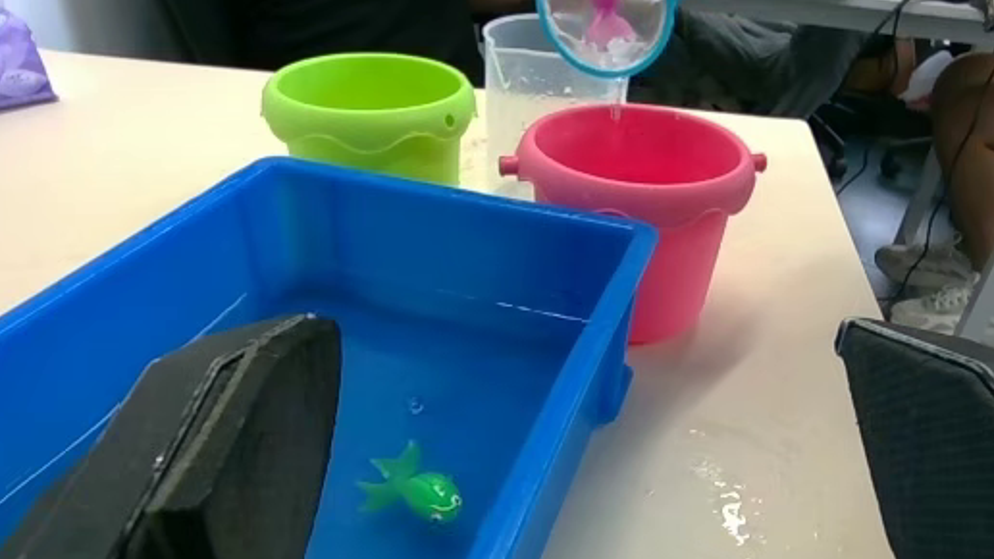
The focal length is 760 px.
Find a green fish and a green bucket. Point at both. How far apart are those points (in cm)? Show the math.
Green fish: pixel (428, 492), depth ≈ 26.2 cm
Green bucket: pixel (343, 122), depth ≈ 37.0 cm
Offset in the image plane ≈ 17.5 cm
Depth offset = 37.0 - 26.2 = 10.8 cm
Distance = sqrt(offset in the image plane^2 + depth offset^2) = sqrt(17.5^2 + 10.8^2) = 20.6 cm
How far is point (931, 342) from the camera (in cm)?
8.2
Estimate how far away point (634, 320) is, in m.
0.362
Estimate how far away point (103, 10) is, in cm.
84.9
